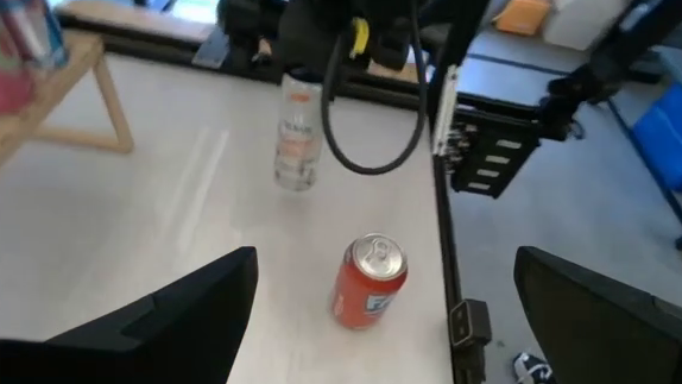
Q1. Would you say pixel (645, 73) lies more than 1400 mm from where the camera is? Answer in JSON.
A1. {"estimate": true}

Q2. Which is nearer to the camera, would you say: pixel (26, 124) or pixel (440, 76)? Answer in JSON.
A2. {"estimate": "pixel (26, 124)"}

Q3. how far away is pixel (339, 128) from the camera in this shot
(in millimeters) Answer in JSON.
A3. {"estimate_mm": 666}

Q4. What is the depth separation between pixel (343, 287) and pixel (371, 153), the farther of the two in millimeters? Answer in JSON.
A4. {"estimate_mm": 244}

